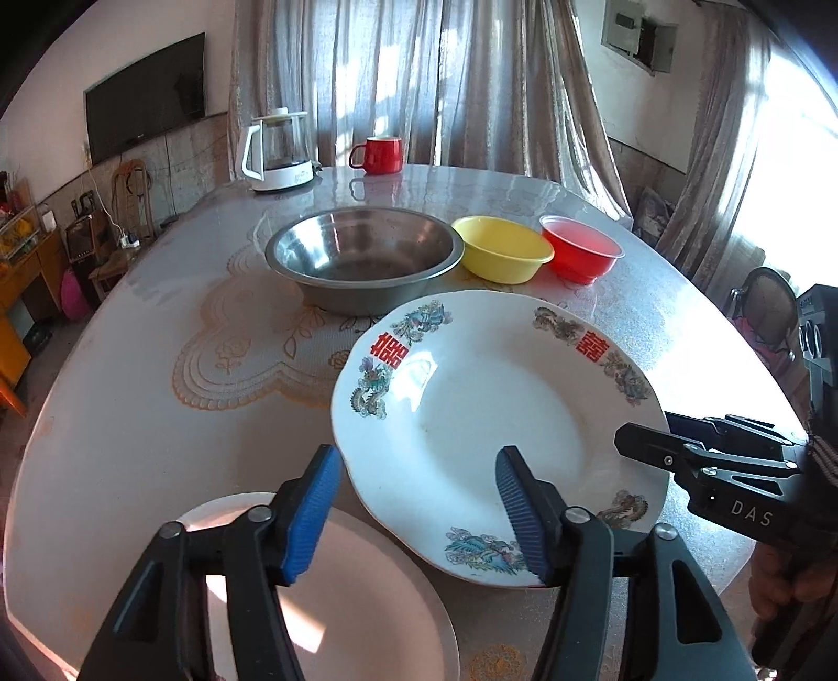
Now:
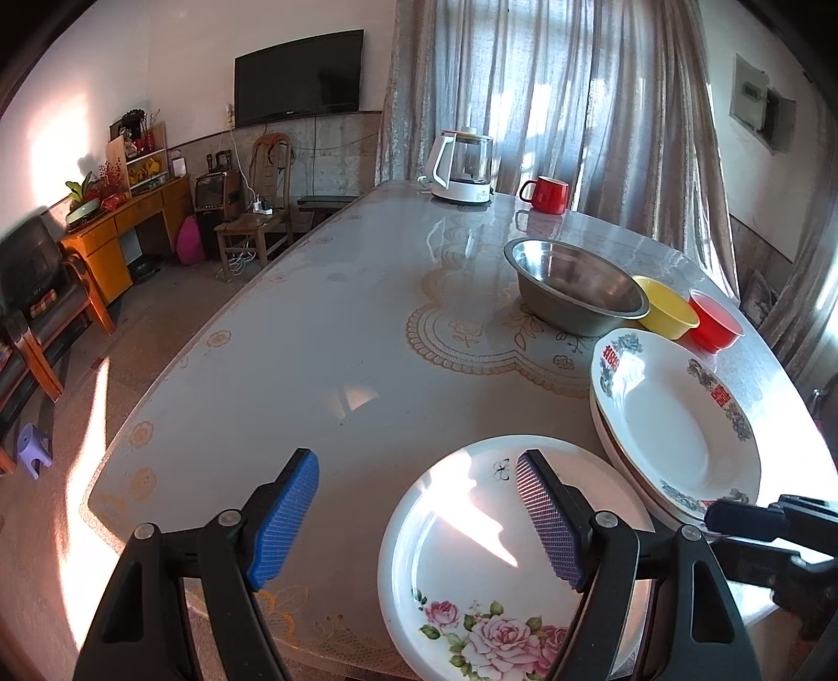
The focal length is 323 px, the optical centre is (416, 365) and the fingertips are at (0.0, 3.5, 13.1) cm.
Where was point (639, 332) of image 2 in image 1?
[447, 296]
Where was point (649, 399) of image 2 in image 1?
[471, 384]
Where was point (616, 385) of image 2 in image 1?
[399, 387]
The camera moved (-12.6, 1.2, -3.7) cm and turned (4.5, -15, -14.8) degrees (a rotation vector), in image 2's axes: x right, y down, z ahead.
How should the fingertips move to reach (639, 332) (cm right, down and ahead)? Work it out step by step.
Same point in image 1: (447, 296)
Lens distortion: too large to triangulate
Depth by eye ≈ 25.2 cm
Right of the camera ≈ 21.1 cm
Down from the camera ≈ -3.1 cm
From the fingertips = (right, down, depth) - fingertips = (21.1, -3.1, 25.2) - (0.0, 3.5, 13.1) = (21.1, -6.6, 12.1) cm
Between the fingers? no
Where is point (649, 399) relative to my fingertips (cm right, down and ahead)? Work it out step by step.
Same point in image 1: (471, 384)
Lens distortion: too large to triangulate
Depth by eye ≈ 22.8 cm
Right of the camera ≈ 20.4 cm
Down from the camera ≈ 3.0 cm
From the fingertips = (right, down, depth) - fingertips = (20.4, 3.0, 22.8) - (0.0, 3.5, 13.1) = (20.4, -0.5, 9.7) cm
Between the fingers? no
